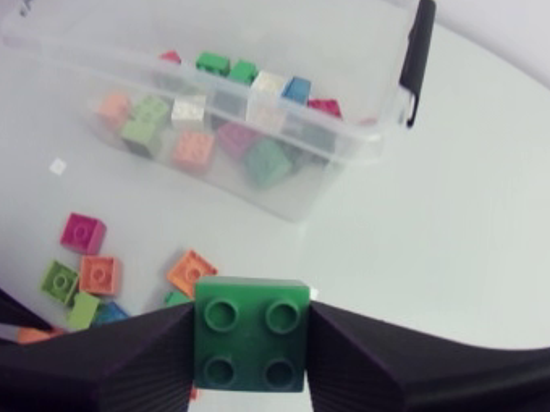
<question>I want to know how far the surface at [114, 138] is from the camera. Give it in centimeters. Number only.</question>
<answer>32.4</answer>
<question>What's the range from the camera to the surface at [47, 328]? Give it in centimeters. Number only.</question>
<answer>24.8</answer>
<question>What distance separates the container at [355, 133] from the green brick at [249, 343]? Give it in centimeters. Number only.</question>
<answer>10.3</answer>
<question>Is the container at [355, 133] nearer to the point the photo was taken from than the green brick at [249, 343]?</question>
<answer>no</answer>
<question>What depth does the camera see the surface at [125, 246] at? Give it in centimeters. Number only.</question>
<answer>30.9</answer>
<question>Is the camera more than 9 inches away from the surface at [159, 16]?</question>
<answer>yes</answer>
